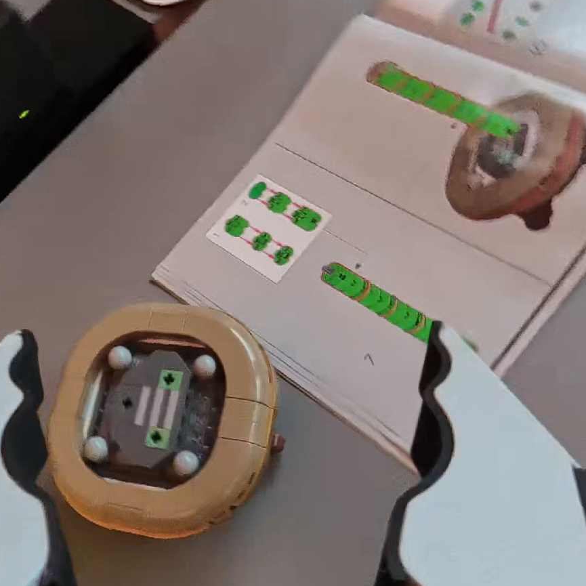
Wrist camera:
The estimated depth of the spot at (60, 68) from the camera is 39.1cm.
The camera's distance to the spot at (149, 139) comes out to 34.7cm.
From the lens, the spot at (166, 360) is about 22.0cm away.
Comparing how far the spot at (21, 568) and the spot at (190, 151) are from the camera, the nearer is the spot at (21, 568).
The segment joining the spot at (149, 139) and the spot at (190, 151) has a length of 3.1cm.
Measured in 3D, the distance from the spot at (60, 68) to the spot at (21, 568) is 40.0cm.
